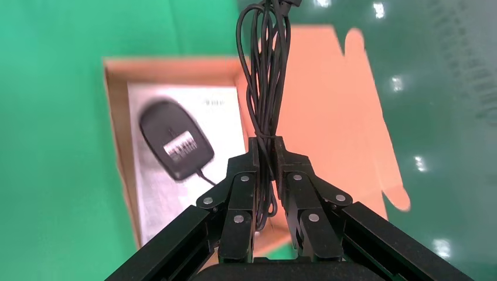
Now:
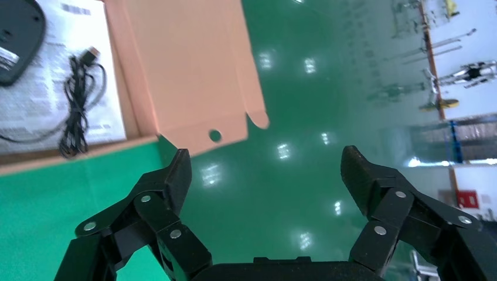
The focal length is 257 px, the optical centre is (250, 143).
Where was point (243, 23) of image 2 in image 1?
[373, 86]
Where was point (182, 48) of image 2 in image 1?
[315, 128]
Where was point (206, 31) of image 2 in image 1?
[337, 103]
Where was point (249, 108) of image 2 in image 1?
[385, 186]
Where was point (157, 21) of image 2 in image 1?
[291, 103]
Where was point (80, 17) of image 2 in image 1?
[217, 108]
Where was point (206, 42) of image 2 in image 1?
[337, 116]
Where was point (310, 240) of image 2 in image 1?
out of view
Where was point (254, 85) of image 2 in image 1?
[387, 157]
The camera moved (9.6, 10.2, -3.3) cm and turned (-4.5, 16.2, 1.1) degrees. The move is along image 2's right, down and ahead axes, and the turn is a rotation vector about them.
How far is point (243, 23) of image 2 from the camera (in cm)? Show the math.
In image 1: (373, 86)
Lens distortion: small
Without the rotation = (373, 86) rotated by (4.5, -16.2, -1.1) degrees = (293, 69)
Shift in x = 293 - 243 = 50 px
Pixels from centre = 293 - 250 = 43 px
Depth = (focal length × move right - pixels from centre × move ahead) / shift = (257 × 9.6 - 43 × (-3.3)) / 50 = (2467.2 - (-141.9)) / 50 = 2609.1 / 50 = 52.2 cm
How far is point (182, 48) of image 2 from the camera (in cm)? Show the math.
In image 1: (315, 128)
Lens distortion: small
Without the rotation = (315, 128) rotated by (4.5, -16.2, -1.1) degrees = (241, 108)
Shift in y = 108 - 48 = 60 px
Pixels from centre = 108 - 143 = -35 px
Depth = (focal length × move down - pixels from centre × move ahead) / shift = (257 × 10.2 - (-35) × (-3.3)) / 60 = (2621.4 - 115.5) / 60 = 2505.9 / 60 = 41.8 cm
